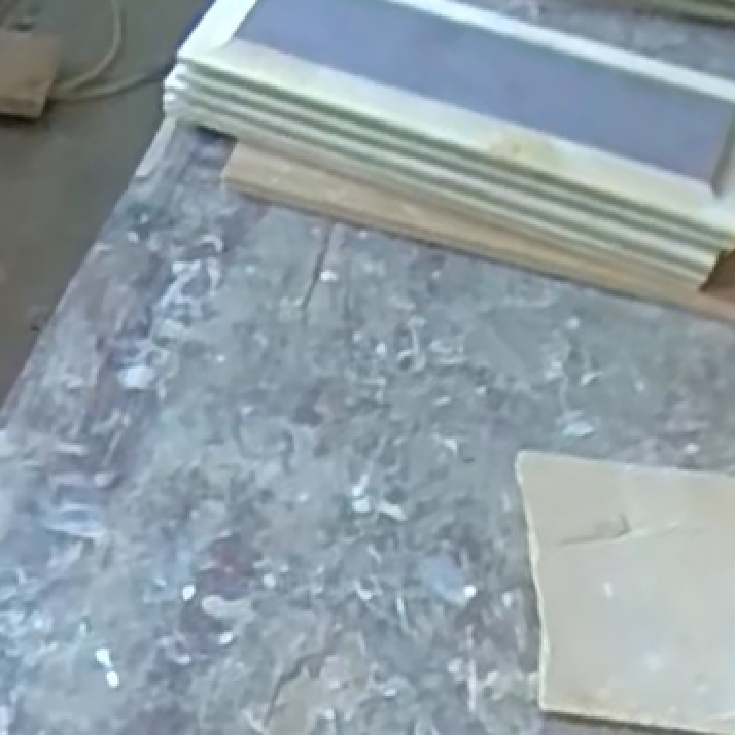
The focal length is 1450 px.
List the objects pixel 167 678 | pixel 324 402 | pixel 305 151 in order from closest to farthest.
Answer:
pixel 167 678 < pixel 324 402 < pixel 305 151

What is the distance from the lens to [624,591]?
0.765 m

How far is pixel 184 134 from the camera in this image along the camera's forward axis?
3.030ft

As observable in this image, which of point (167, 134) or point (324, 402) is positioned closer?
point (324, 402)

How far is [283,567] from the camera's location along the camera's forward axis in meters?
0.761

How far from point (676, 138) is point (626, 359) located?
0.162 meters

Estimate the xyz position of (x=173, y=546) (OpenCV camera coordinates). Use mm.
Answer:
(-103, 94, 761)

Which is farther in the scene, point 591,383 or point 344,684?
point 591,383

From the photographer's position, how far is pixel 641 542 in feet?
2.583

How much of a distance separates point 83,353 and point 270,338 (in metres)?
0.111

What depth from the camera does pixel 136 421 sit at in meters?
0.812

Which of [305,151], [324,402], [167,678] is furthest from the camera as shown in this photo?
[305,151]

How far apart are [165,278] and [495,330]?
199 millimetres

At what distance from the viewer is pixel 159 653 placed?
0.726m

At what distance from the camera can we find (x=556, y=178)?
34.53 inches

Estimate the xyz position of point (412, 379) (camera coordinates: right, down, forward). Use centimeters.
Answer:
(2.5, 0.7, 84.7)

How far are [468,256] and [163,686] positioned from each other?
0.334 metres

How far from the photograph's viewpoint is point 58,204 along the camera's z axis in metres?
1.839

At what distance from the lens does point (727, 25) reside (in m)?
1.021

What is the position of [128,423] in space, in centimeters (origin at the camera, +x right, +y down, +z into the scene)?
(-13.5, 3.1, 81.1)

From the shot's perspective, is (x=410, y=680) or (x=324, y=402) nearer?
(x=410, y=680)

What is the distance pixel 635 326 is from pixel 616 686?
238 mm

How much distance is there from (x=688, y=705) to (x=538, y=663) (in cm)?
7.3
